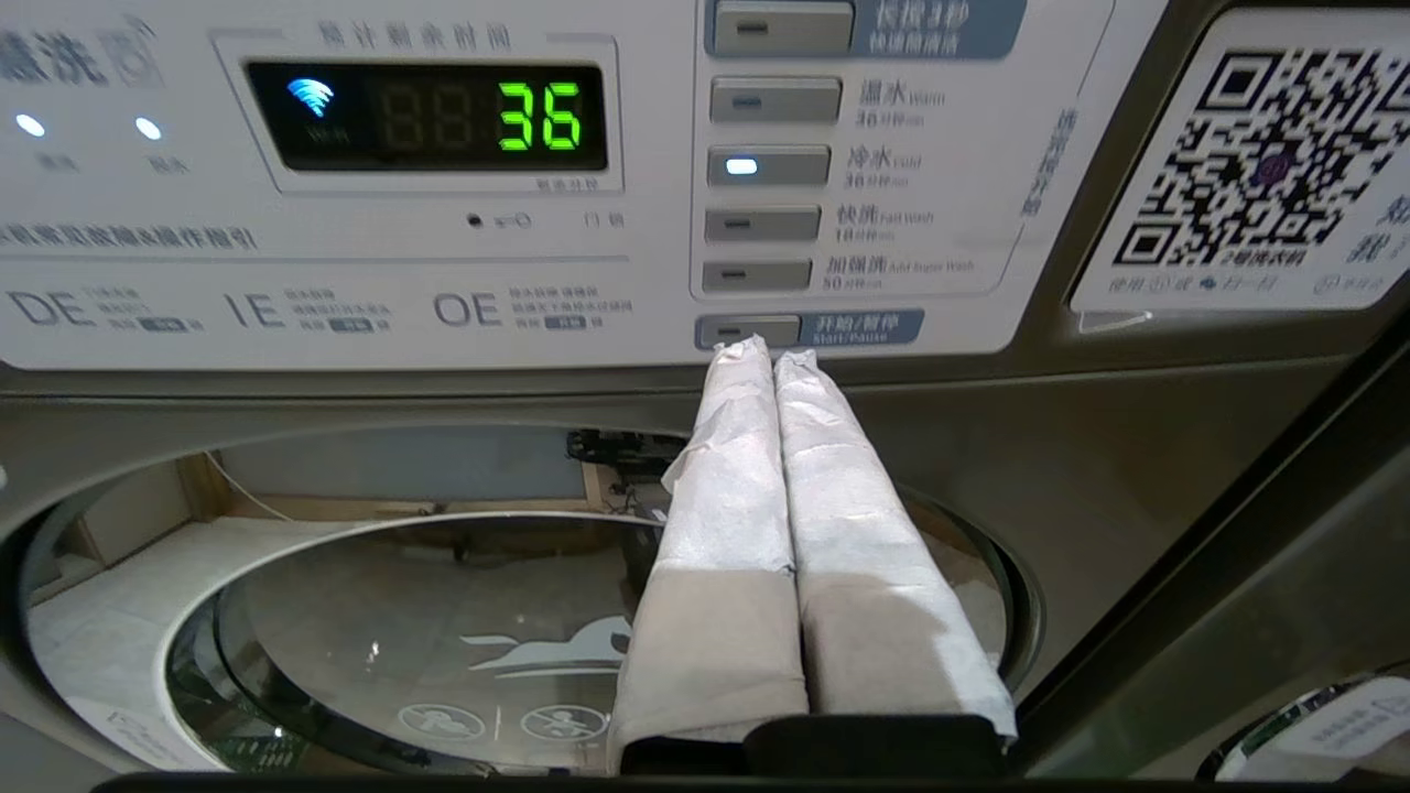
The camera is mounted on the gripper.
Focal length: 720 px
<question>How long is the display, as best you can tell (metres)? Just the number.</question>
<answer>0.068</answer>
<question>camera to the display distance pls
(in metres) Just the number.</question>
<answer>0.145</answer>
<question>the display, width
(in metres) Just the number.</question>
<answer>0.022</answer>
